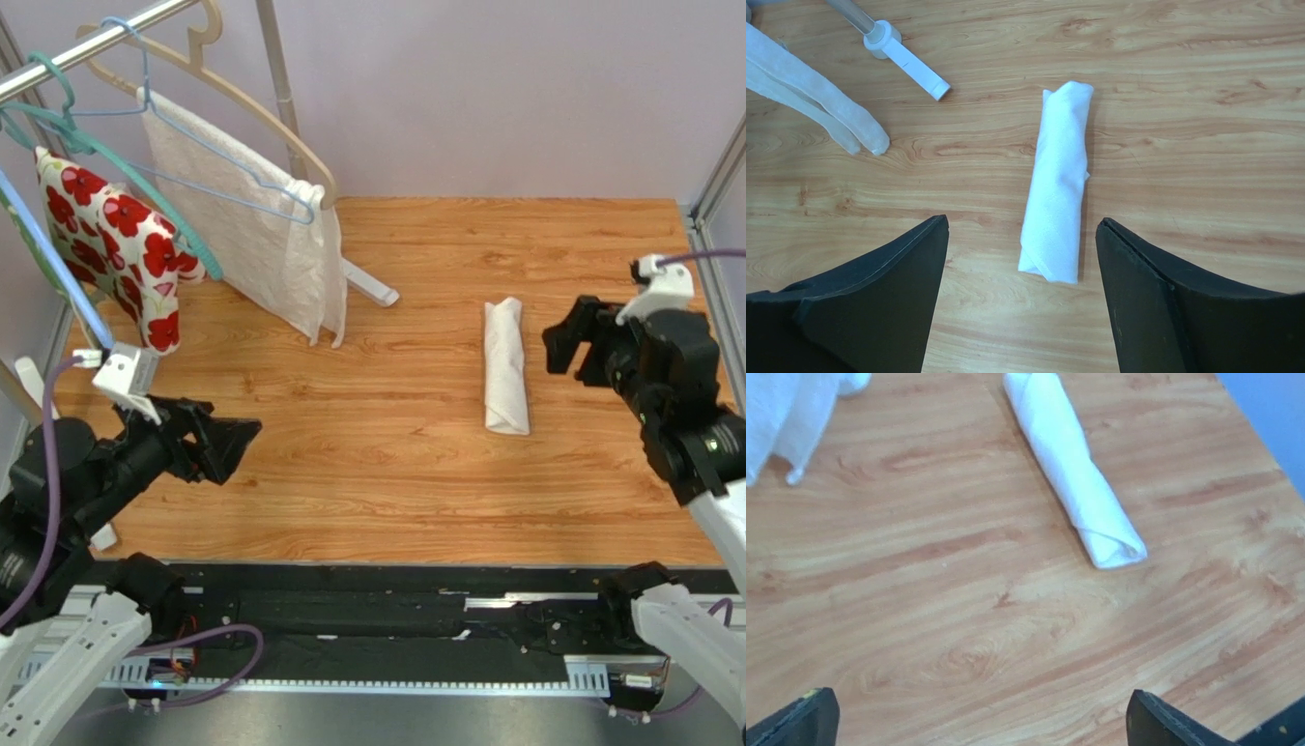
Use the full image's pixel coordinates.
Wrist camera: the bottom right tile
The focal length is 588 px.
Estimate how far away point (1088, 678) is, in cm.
51.5
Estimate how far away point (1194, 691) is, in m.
0.56
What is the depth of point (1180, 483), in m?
0.68
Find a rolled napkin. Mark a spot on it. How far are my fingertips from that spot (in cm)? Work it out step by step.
Where the fingertips would meet: pixel (982, 703), depth ≈ 14.9 cm
Rolled napkin: pixel (1074, 467), depth ≈ 56.8 cm
Ahead = object depth - fingertip depth = 56.8 - 14.9 = 41.9 cm
Right of the fingertips ≈ 8.7 cm
Down from the fingertips ≈ -17.5 cm
Straight-line distance = √(ahead² + right² + down²) = √(41.9² + 8.7² + (-17.5)²) = 46.2 cm
